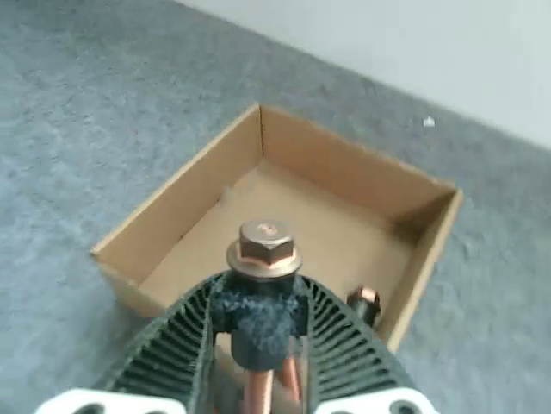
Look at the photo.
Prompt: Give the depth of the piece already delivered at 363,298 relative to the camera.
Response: 223 mm

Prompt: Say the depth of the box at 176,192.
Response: 236 mm

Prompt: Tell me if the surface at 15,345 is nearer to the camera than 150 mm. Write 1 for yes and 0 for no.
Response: 0

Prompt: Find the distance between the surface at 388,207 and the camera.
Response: 279 mm

